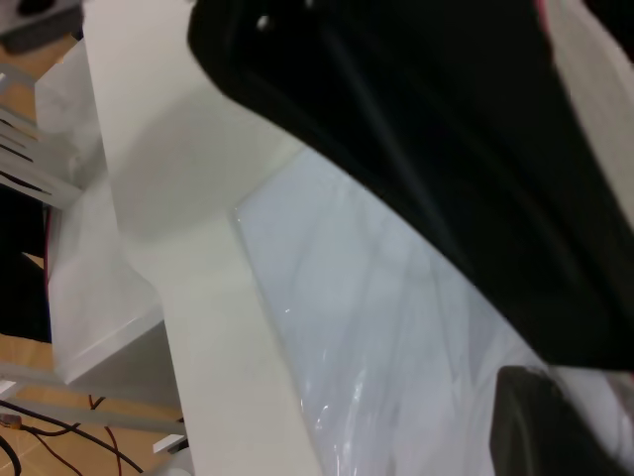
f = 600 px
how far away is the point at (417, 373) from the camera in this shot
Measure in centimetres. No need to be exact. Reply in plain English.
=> Around 30 cm.
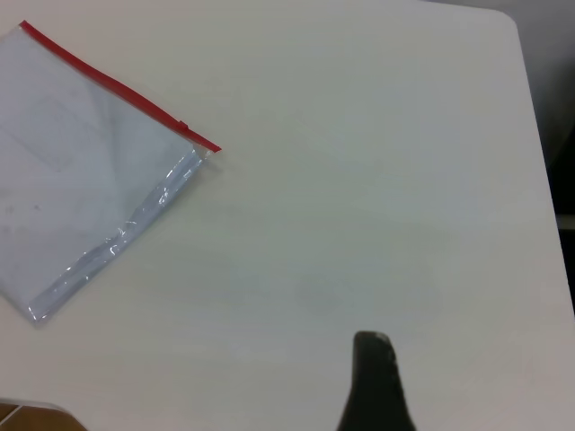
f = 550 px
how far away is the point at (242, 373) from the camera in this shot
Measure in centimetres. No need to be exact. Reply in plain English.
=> Around 47 cm.
